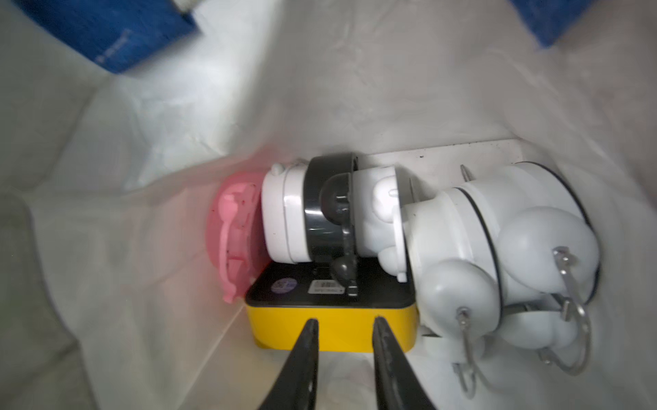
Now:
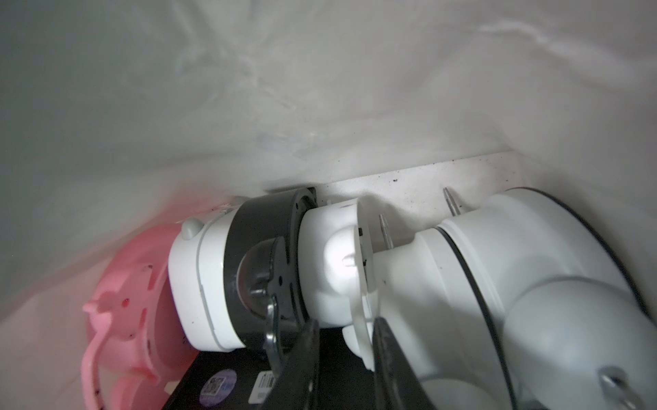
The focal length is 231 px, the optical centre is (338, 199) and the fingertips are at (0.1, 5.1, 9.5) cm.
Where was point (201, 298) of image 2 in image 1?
[283, 216]
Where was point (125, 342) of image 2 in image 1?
[238, 230]
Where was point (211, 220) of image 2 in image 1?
[289, 166]
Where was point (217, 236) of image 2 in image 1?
[296, 176]
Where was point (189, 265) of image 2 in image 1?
[277, 192]
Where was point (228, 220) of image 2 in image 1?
[302, 167]
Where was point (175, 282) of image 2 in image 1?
[265, 203]
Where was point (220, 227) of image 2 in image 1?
[298, 170]
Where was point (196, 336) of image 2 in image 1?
[274, 244]
